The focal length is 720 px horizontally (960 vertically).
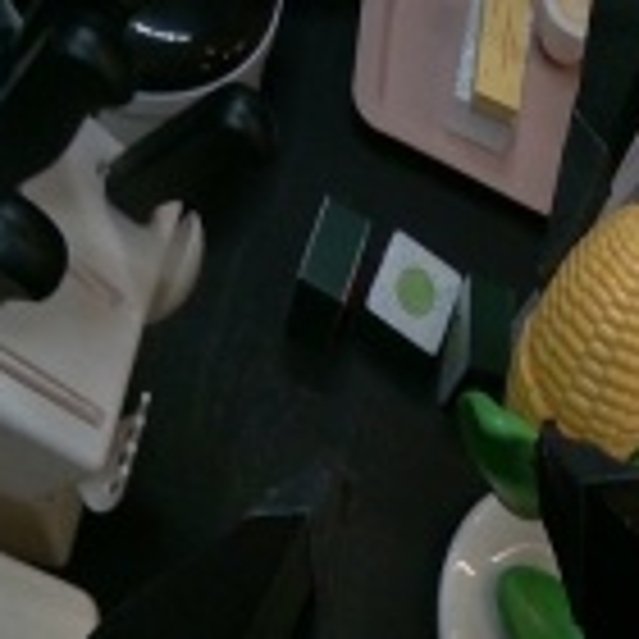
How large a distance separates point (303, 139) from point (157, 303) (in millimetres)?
166

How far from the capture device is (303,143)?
36.6 centimetres

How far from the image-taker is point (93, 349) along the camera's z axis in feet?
0.65

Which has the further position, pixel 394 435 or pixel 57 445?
pixel 394 435

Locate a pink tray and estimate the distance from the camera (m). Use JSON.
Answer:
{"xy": [422, 29], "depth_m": 0.410}

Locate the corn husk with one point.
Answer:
(513, 454)

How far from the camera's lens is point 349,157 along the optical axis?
37.0cm

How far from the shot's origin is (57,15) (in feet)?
0.51

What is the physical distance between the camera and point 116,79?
15.1 centimetres

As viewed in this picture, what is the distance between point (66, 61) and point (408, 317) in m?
0.20

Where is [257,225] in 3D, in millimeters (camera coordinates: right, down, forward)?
(-28, -33, 346)

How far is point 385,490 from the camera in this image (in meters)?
0.31

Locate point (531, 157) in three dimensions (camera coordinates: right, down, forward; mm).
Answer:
(120, -69, 397)

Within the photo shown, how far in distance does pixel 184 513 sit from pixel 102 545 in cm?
3.1

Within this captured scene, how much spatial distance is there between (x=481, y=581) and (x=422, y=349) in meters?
0.08

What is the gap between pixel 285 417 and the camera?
317 mm

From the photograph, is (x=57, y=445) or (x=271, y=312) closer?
(x=57, y=445)

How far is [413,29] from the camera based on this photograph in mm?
408

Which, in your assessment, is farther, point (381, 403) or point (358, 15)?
point (358, 15)
